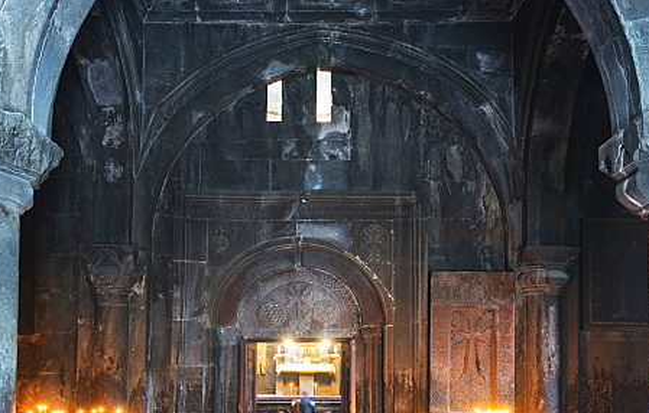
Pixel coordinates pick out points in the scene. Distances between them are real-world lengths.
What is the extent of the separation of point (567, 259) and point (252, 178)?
10.9ft

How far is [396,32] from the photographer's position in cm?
1144

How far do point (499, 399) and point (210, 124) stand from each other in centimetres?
409

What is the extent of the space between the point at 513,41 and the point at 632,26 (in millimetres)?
4942

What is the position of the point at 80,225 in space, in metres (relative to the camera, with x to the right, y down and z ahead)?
(-2.37, 0.19, 11.11)

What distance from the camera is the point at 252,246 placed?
1194 cm

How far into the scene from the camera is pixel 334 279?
12101 mm

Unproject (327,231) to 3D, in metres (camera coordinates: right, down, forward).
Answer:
(0.03, 0.26, 12.01)

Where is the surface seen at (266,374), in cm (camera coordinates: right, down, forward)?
(-107, 311, 2126)

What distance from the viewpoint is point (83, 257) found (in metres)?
11.0

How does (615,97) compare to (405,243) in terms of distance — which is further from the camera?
(405,243)

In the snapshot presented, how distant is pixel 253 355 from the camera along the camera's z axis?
12521mm

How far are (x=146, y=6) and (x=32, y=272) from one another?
10.0ft

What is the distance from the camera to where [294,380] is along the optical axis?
21.4 metres

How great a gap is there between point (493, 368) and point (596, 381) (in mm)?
1026

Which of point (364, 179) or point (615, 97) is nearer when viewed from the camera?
point (615, 97)

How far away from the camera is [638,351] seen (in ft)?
38.1

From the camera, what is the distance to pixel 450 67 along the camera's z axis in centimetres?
1144

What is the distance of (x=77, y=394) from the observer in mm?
11272

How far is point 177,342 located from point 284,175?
2.06 m
